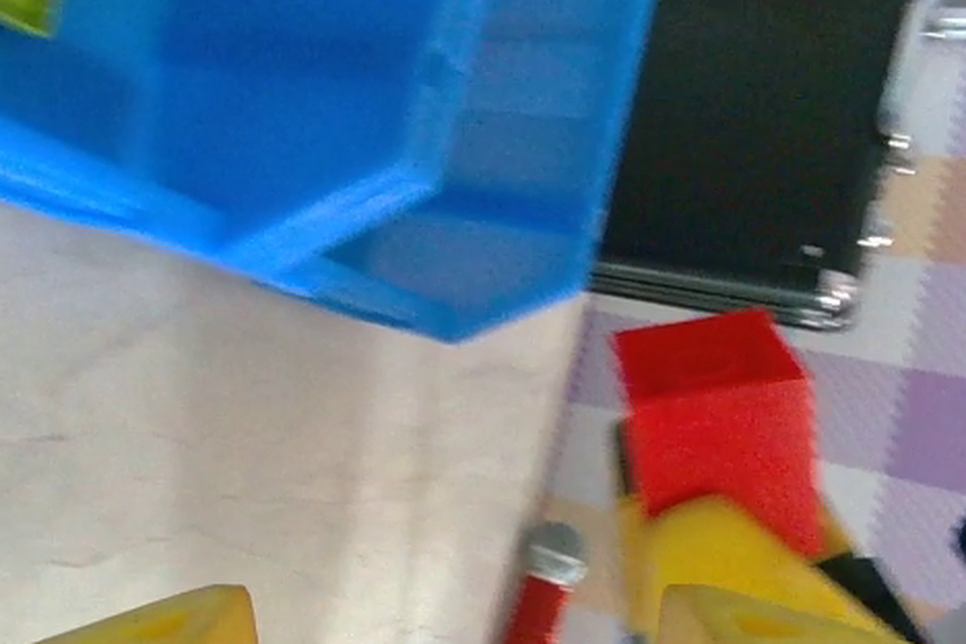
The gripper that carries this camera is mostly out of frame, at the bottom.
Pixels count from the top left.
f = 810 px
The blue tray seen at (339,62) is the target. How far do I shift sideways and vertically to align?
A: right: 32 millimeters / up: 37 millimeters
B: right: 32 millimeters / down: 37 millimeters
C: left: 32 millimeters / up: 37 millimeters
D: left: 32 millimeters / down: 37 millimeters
C
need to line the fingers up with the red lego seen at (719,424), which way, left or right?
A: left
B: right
B
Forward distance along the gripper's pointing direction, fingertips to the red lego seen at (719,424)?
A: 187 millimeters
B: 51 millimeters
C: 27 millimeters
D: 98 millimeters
B
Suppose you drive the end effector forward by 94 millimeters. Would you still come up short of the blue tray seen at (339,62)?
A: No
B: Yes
B
